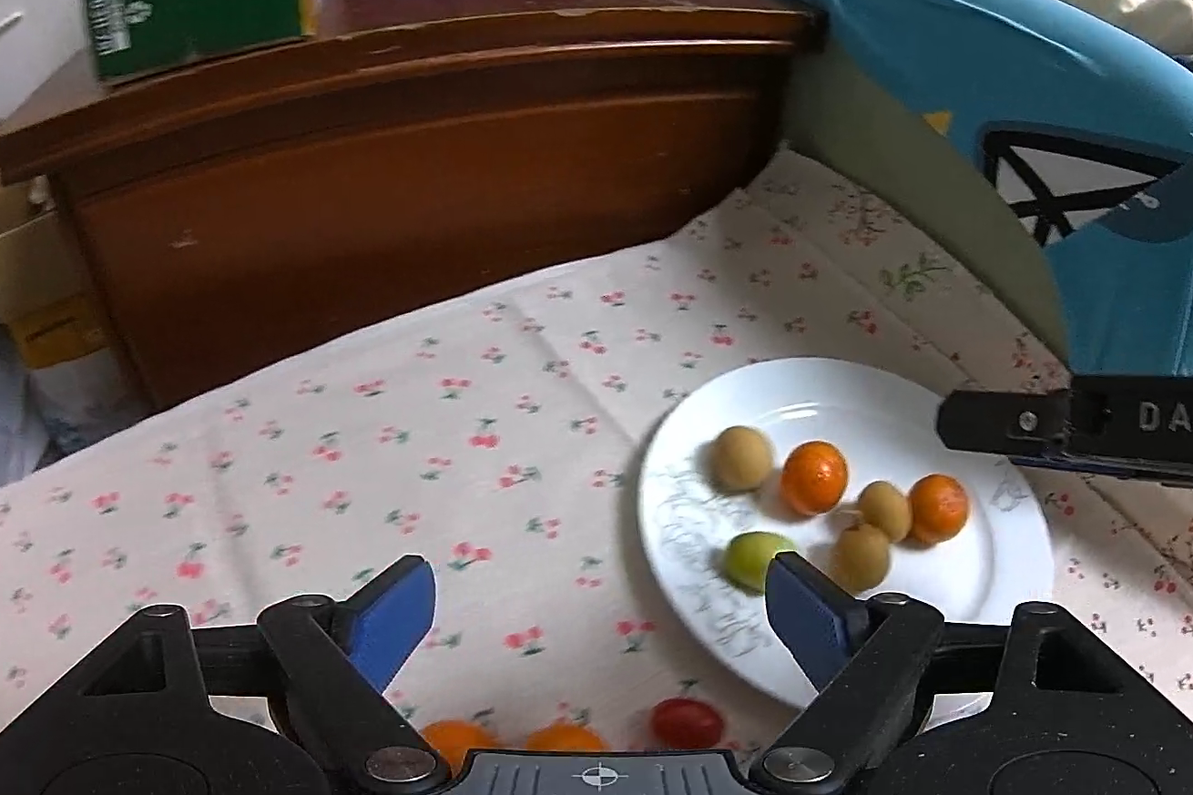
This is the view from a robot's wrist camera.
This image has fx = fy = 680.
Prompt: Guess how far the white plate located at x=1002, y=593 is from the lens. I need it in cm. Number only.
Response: 26.3

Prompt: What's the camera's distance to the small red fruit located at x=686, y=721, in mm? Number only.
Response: 219

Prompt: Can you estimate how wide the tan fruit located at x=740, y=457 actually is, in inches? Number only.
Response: 1.1

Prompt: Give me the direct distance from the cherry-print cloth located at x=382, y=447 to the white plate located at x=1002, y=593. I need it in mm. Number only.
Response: 296

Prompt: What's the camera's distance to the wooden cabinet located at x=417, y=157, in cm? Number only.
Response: 34.8

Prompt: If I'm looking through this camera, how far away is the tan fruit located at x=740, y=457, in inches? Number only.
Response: 11.6

